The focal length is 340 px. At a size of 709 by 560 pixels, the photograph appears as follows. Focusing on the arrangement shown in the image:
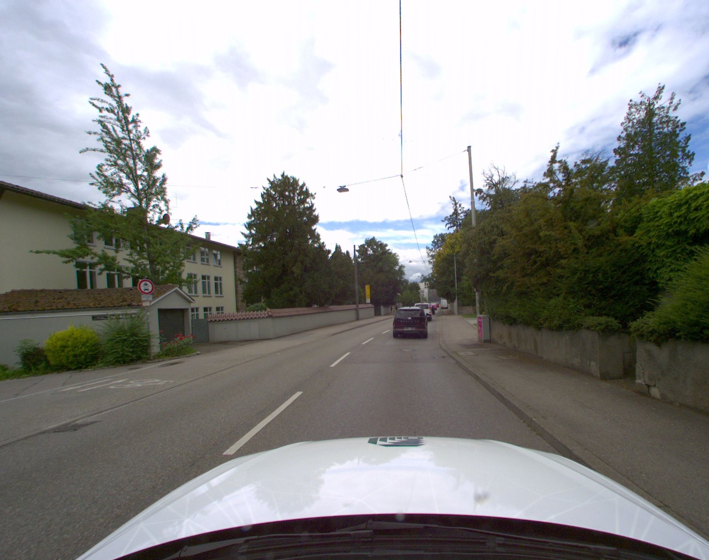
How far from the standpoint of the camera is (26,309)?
14376 mm

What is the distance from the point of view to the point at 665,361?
413cm

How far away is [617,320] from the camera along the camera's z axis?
6.39 meters

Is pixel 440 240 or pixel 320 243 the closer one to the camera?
pixel 320 243

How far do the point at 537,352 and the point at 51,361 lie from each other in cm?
1620

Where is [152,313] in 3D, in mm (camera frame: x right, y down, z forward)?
(-8629, 1509, 15684)

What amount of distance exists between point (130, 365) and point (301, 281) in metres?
17.1

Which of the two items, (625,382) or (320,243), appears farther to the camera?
(320,243)

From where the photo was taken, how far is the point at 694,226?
5.05 m

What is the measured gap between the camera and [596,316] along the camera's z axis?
6.10 metres

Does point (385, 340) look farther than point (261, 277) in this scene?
No

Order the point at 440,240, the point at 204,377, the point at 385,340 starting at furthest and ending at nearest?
the point at 440,240
the point at 385,340
the point at 204,377

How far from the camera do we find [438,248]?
53170 mm

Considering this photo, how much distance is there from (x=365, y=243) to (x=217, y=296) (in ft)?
133

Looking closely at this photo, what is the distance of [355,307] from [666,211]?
122 ft

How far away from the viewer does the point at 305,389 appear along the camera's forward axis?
6.74 m

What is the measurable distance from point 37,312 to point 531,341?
17.4 metres

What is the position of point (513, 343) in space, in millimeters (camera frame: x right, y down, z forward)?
(5214, 2029, 10414)

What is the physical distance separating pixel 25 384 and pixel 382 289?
51.3 metres

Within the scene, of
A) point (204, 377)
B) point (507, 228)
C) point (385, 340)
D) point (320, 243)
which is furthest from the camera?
point (320, 243)

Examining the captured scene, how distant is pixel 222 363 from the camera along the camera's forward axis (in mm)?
12277

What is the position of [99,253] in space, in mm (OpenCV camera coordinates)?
(-16163, -1563, 23952)

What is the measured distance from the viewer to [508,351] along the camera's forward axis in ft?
33.4
